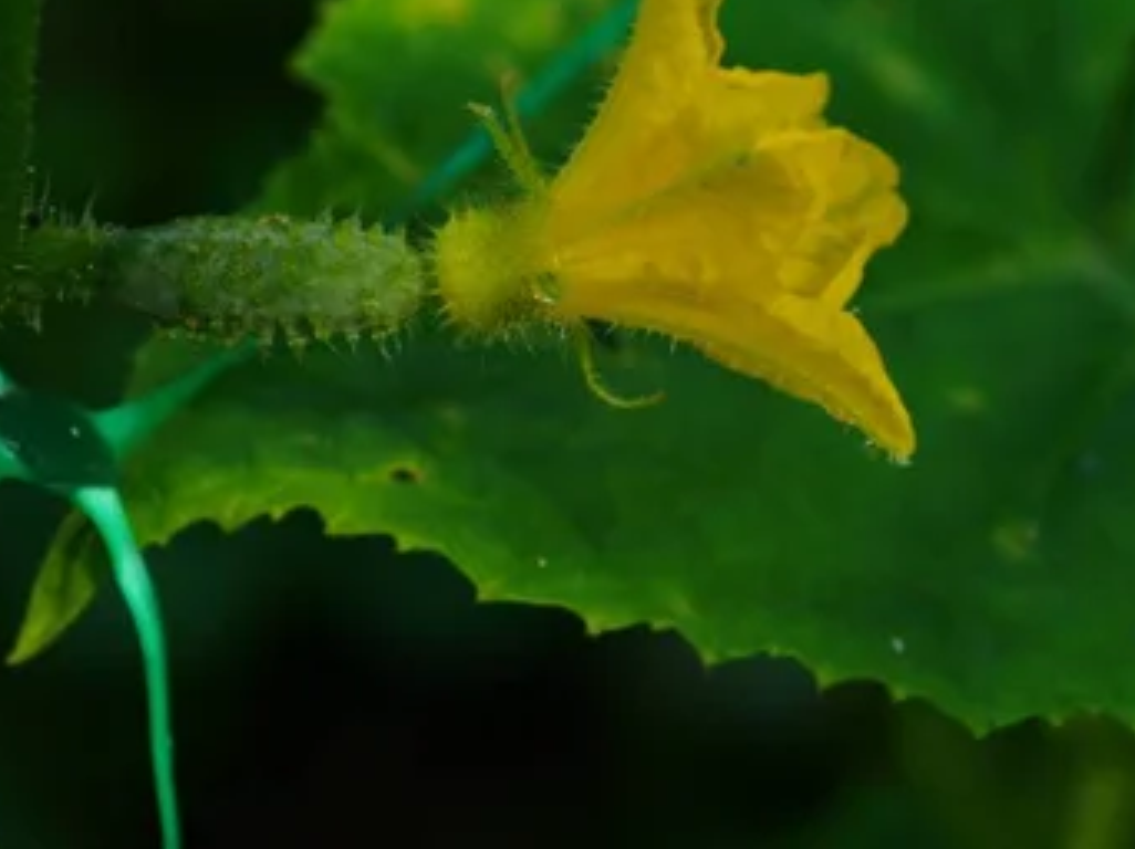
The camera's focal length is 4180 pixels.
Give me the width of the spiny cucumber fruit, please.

Just about 0.7 cm.

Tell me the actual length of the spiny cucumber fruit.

Probably 2.4 cm.

